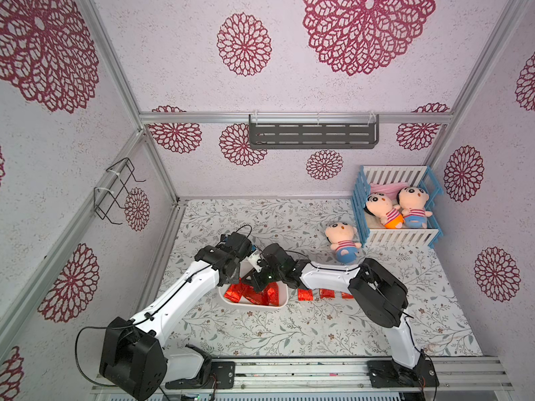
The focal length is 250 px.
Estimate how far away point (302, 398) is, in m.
0.72
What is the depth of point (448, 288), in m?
0.94
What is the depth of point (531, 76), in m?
0.68
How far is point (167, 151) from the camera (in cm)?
107.3
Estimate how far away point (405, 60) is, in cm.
82.3
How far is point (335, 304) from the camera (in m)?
0.90
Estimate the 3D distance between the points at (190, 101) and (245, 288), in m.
0.71
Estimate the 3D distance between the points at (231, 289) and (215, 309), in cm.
11.4
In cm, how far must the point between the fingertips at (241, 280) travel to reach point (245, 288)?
3.4
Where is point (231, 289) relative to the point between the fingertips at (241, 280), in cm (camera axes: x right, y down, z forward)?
-2.7, 2.5, -3.1
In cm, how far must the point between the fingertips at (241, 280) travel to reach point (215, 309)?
14.2
